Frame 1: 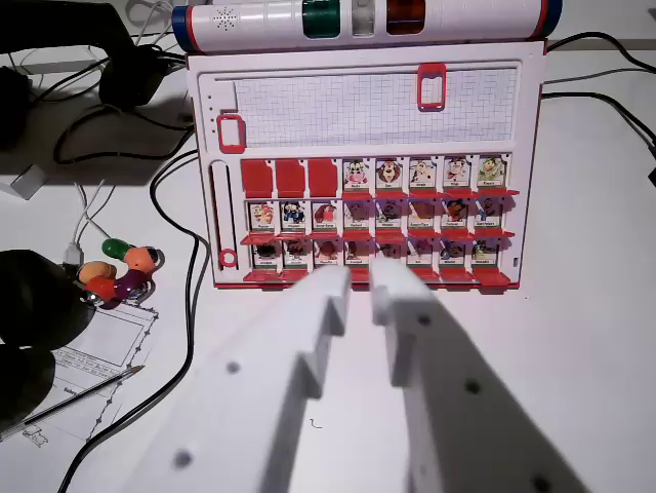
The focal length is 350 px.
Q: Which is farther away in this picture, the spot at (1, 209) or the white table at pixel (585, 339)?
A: The spot at (1, 209).
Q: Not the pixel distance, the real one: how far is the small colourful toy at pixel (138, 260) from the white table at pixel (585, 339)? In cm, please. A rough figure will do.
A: 44 centimeters.
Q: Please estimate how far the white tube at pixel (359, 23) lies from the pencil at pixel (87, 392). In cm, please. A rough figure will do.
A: 41 centimeters.
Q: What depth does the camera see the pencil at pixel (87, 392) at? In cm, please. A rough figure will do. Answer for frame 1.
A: 33 centimeters.
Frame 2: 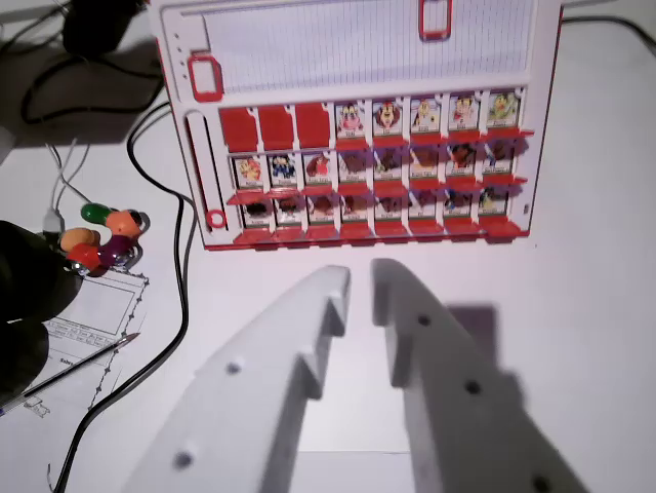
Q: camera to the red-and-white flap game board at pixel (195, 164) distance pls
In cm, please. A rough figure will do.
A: 32 centimeters.
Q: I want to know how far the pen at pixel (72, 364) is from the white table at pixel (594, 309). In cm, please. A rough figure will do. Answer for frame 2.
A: 46 centimeters.
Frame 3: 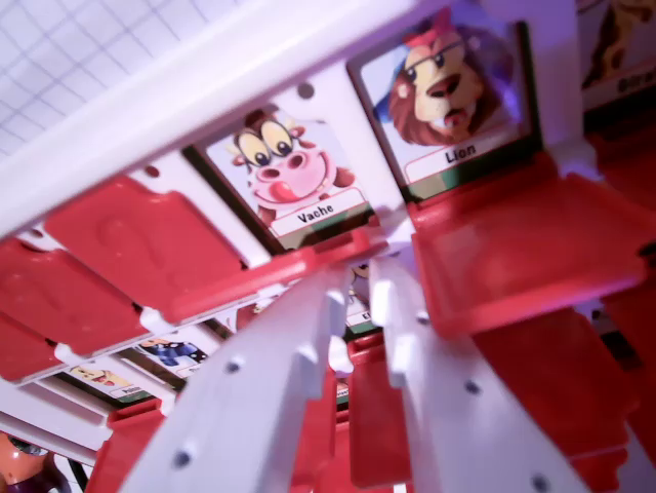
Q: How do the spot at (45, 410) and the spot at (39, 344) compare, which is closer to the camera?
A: The spot at (39, 344).
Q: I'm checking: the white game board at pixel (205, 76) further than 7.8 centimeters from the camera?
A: Nope.
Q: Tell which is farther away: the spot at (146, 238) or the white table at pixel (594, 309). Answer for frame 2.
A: The spot at (146, 238).
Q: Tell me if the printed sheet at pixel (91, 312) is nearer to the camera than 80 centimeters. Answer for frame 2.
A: Yep.
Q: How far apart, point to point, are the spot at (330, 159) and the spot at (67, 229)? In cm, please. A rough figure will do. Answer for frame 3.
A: 5 centimeters.
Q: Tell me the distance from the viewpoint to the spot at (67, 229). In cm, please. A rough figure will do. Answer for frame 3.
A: 7 centimeters.
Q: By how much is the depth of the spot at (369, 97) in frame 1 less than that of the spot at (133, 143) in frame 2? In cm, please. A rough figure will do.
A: 10 centimeters.
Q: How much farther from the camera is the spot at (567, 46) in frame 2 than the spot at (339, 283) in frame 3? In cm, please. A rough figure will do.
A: 36 centimeters.
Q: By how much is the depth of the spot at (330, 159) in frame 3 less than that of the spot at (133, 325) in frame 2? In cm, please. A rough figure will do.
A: 27 centimeters.
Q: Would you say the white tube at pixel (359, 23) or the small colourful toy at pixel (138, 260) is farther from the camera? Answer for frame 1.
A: The small colourful toy.
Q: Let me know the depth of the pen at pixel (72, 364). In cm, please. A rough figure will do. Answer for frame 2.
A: 32 centimeters.
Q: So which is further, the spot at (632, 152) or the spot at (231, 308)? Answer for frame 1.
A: The spot at (632, 152).
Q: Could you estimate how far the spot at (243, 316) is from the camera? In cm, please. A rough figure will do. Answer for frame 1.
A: 36 centimeters.
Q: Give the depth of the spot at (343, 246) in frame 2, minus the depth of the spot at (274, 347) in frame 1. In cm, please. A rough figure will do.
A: 27 centimeters.
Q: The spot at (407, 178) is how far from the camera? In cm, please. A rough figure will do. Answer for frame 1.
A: 33 centimeters.
